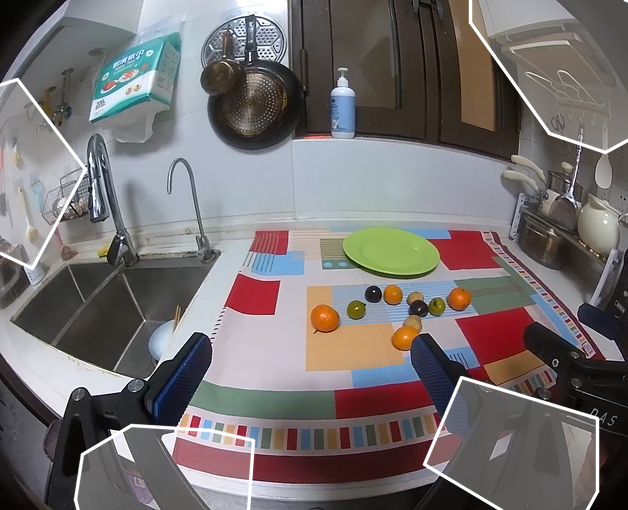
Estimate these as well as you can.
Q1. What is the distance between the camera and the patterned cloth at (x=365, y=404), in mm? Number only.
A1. 231

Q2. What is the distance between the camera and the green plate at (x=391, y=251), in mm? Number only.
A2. 521

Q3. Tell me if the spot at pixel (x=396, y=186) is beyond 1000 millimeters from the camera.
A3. No

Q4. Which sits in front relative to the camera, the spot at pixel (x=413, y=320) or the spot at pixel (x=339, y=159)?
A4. spot at pixel (x=413, y=320)

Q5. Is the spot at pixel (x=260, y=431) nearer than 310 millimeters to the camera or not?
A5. Yes

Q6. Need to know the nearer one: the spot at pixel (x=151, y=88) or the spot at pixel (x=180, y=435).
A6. spot at pixel (x=180, y=435)

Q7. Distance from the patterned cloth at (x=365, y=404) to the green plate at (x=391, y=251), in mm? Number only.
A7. 365

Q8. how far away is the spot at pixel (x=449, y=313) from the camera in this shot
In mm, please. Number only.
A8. 347

